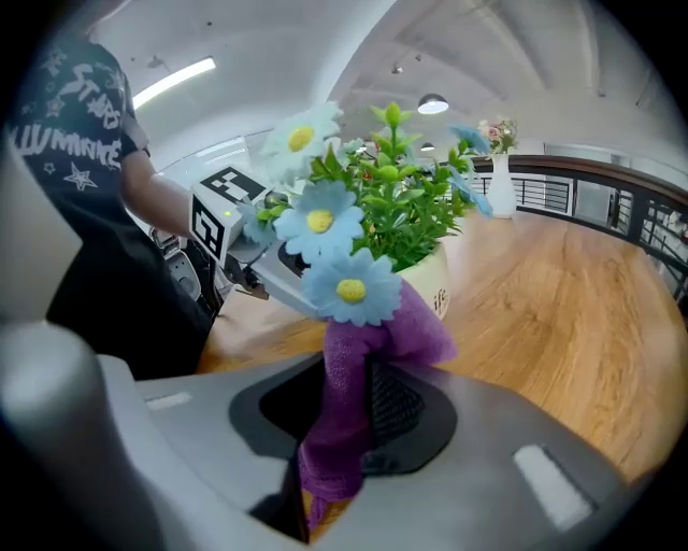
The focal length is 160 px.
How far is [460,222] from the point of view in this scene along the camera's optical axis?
1.383ft

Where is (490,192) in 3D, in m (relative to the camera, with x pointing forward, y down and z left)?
(0.401, -0.266, -0.477)

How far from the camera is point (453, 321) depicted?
0.481ft

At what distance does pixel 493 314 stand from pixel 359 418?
0.534ft

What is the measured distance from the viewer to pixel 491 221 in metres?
0.38

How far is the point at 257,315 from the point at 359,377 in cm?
20.8

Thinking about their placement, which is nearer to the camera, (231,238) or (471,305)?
(231,238)

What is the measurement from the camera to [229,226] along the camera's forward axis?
0.364ft

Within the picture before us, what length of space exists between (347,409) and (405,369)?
0.172 feet

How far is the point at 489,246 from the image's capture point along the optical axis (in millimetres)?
256

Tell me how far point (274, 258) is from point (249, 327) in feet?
0.47

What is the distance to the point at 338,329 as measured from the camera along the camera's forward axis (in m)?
0.10

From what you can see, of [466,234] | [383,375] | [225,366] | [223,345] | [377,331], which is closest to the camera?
[383,375]

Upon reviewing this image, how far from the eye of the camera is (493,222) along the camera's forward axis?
0.37 metres

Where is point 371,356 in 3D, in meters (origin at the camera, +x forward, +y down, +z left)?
(0.096, 0.054, -0.016)

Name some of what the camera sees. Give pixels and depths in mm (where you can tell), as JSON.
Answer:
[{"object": "purple cloth", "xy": [361, 362], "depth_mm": 95}, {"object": "blue flower", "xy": [349, 288]}]

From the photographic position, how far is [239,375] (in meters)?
0.06

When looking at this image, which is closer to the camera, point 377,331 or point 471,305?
point 377,331
